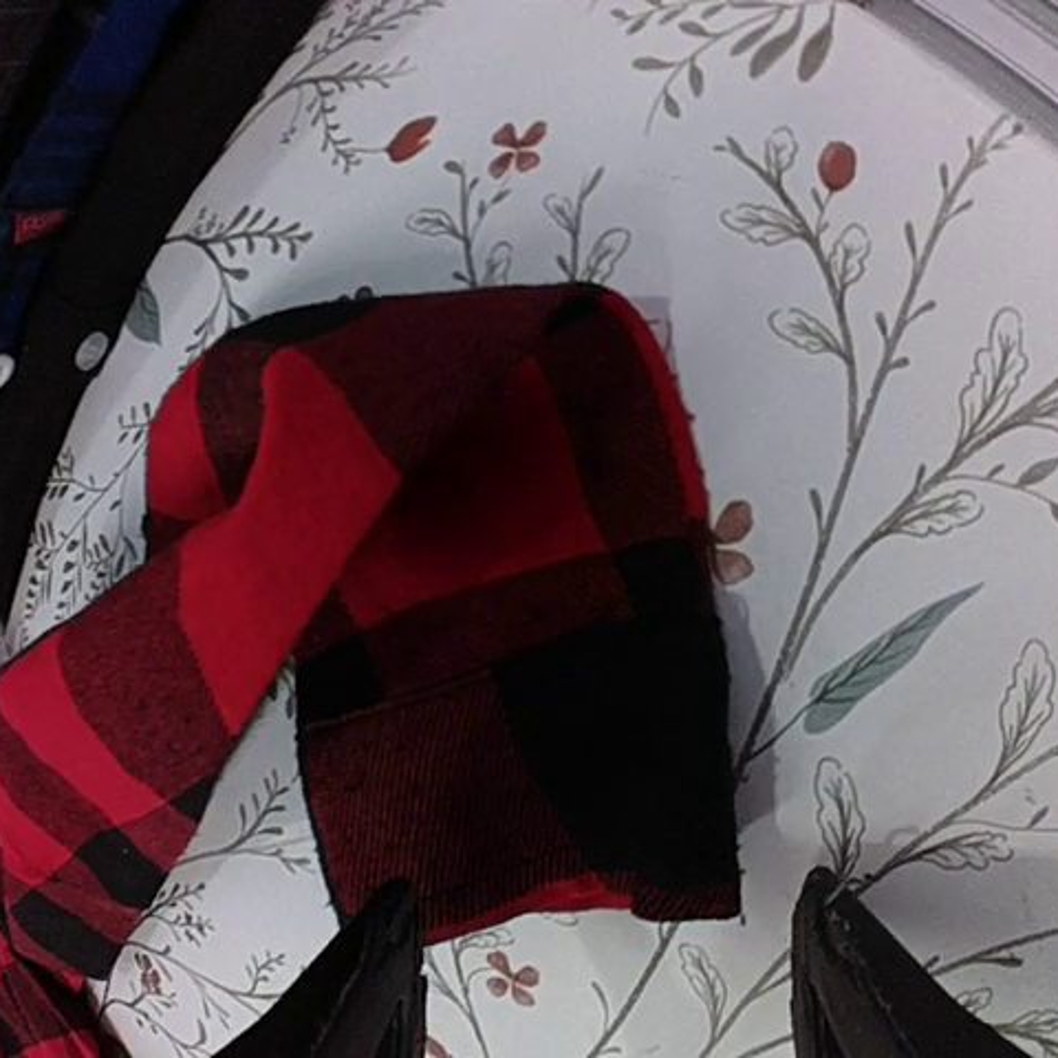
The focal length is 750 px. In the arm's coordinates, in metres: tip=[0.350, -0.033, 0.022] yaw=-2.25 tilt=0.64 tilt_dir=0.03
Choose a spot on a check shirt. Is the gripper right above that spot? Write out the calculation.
Check shirt: pixel (3, 270)
Spot straight below the gripper: (622, 895)
Gap right in the image ≈ -0.139 m
Gap up in the image ≈ 0.118 m
Image right, in the arm's axes = (cos(yaw), sin(yaw)) = (cos(-2.25), sin(-2.25)) = (-0.628, -0.778)
Image up, in the arm's axes = (-sin(yaw), cos(yaw)) = (0.778, -0.628)
Move = gap right * image right + gap up * image up = -0.139 * (-0.628, -0.778) + 0.118 * (0.778, -0.628) = (0.179, 0.034) m
New position = tip + move = (0.350, -0.033) + (0.179, 0.034) = (0.529, 0.001) m
Length of the move = sqrt(0.179^2 + 0.034^2) = 0.182 m
Lined up (within 0.02 m)? 0.182 >= 0.02, so no
